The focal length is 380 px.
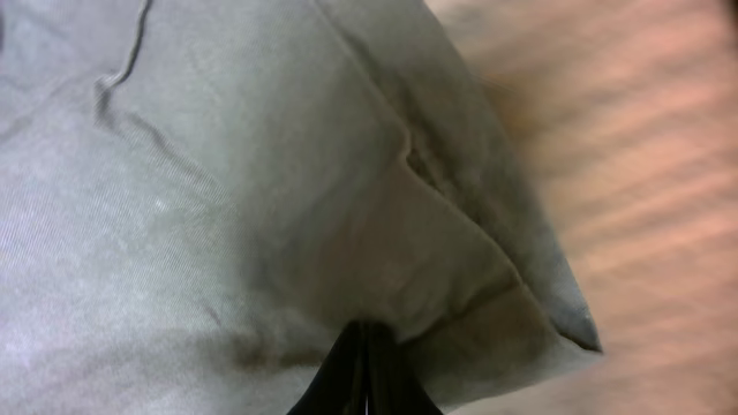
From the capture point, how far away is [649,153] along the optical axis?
79mm

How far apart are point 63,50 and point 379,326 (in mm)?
96

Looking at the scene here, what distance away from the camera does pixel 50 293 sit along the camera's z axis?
100 mm

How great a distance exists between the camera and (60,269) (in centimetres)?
9.8

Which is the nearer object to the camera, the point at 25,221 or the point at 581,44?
the point at 581,44

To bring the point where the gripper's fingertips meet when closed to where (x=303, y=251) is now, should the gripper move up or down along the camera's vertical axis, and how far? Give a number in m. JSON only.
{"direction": "up", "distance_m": 0.024}

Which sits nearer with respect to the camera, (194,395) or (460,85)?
(460,85)

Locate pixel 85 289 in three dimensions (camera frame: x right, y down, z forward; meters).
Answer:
(-0.075, 0.023, 0.099)

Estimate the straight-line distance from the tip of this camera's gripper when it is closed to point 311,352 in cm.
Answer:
1.5

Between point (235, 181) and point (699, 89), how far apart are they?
0.101 m

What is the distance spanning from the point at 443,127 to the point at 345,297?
47mm

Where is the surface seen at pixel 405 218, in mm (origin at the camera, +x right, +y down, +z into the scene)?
(9, 3, 86)

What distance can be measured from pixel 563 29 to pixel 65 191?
12.0 centimetres

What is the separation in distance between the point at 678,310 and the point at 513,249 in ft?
0.141

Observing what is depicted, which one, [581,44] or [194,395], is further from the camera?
[194,395]

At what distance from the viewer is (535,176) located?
0.269 ft

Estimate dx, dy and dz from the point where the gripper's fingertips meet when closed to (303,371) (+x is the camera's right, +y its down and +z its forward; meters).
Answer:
(-0.016, 0.010, 0.005)

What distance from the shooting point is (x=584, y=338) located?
9.1 centimetres

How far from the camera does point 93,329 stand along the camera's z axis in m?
0.102

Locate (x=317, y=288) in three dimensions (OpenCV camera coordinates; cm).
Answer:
(-1.2, 2.0, 9.3)

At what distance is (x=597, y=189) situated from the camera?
8.2 cm

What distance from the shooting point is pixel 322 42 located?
0.078m

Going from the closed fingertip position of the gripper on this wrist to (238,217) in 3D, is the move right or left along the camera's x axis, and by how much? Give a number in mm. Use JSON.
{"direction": "left", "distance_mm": 31}

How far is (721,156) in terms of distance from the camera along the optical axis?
7.8cm

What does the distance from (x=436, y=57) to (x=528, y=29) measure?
1.9 cm
